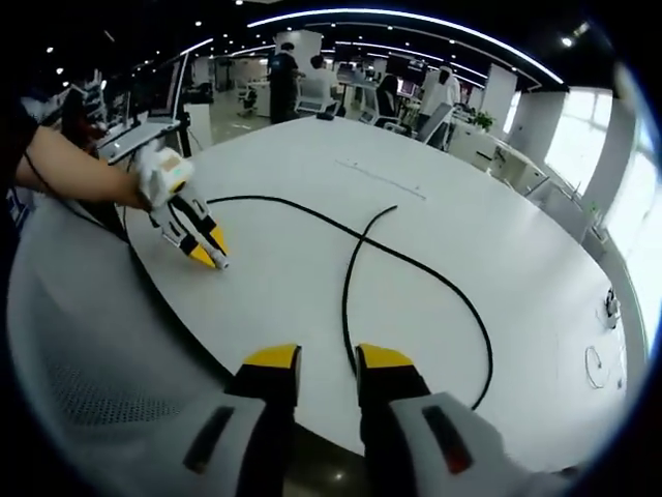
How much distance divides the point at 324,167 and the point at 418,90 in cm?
282.5

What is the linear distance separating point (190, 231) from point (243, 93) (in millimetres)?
4417

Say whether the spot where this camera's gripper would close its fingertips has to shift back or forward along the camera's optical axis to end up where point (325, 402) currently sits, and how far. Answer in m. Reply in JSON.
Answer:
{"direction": "forward", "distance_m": 0.081}

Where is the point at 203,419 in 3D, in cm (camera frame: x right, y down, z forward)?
(-3.9, 5.1, 4.3)

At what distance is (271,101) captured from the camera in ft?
8.99

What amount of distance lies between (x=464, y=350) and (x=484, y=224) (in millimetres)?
413

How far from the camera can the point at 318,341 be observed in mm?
260

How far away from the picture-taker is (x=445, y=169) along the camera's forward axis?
0.75m

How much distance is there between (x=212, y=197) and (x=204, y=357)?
35.9cm

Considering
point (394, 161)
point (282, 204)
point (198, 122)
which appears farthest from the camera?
point (198, 122)

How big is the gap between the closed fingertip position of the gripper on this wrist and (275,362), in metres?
0.05

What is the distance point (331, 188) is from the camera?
508mm

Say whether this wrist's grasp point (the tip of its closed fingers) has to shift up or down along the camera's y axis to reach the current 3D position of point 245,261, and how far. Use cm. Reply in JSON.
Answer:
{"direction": "up", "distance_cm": 4.7}

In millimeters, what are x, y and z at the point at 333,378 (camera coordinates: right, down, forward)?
(3, 149, 228)

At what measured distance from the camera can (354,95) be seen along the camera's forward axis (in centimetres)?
291.9

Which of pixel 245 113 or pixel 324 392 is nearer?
pixel 324 392

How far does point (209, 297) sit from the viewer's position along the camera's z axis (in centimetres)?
27.9

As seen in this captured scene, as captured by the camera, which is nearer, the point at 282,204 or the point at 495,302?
the point at 495,302

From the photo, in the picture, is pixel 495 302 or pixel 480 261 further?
pixel 480 261

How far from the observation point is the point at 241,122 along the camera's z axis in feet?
10.24

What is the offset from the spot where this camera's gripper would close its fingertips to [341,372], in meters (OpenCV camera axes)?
(0.009, 0.082, 0.109)

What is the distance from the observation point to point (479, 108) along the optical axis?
2816mm

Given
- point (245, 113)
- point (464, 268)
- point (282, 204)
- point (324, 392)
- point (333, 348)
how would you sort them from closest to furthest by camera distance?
point (324, 392) → point (333, 348) → point (464, 268) → point (282, 204) → point (245, 113)

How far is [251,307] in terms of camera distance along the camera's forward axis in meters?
0.28

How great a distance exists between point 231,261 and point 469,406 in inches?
16.68

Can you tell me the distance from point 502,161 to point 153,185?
145.20 inches

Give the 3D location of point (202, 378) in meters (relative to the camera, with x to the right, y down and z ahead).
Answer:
(-0.151, 0.147, 0.191)
